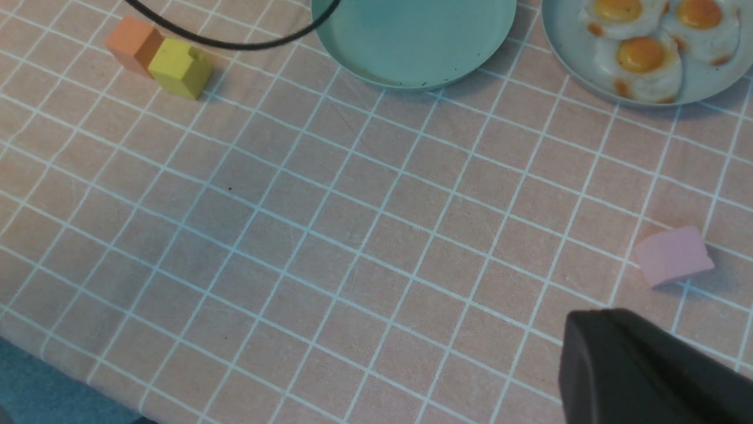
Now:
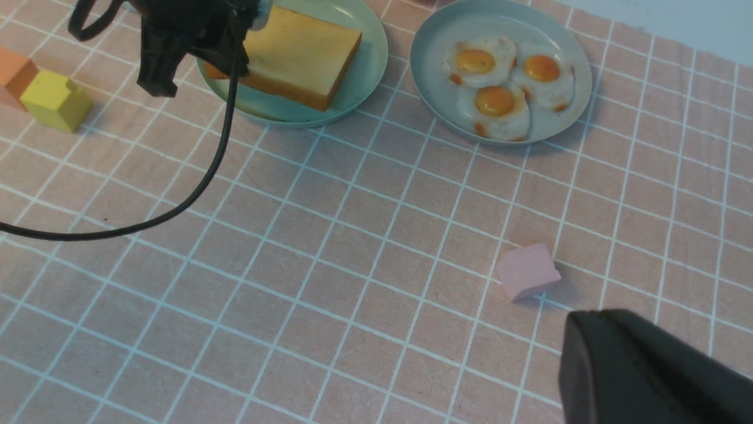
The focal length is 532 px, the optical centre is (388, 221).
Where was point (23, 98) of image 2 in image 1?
[151, 67]
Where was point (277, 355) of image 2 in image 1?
[395, 331]
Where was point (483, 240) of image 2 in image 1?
[620, 217]
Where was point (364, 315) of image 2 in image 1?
[483, 295]
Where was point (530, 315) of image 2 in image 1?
[671, 304]
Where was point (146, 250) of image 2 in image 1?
[269, 220]
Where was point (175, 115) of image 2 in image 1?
[293, 80]
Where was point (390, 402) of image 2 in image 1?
[511, 388]
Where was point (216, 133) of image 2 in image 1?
[333, 98]
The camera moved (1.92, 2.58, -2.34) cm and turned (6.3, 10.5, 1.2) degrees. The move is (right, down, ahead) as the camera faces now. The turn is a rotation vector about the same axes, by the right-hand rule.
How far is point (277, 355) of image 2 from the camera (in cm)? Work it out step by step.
Match in image 1: (395, 331)
Lens distortion: small
Without the rotation = (395, 331) rotated by (-6.3, -10.5, -1.2) degrees = (298, 397)
Shift in y = 397 - 355 = 42 px
Pixels from centre = 397 - 221 = 176 px
Depth = (focal length · move down - pixels from centre · move ahead) / shift = (532 · 2.58 - 176 · (-2.34)) / 42 = (1372.56 - (-411.84)) / 42 = 1784.4 / 42 = 42.5 cm
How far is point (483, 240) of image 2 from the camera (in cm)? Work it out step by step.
Match in image 1: (620, 217)
Lens distortion: small
Without the rotation = (620, 217) rotated by (-6.3, -10.5, -1.2) degrees = (513, 271)
Shift in y = 271 - 240 = 31 px
Pixels from centre = 271 - 221 = 50 px
Depth = (focal length · move down - pixels from centre · move ahead) / shift = (532 · 2.58 - 50 · (-2.34)) / 31 = (1372.56 - (-117)) / 31 = 1489.56 / 31 = 48.1 cm
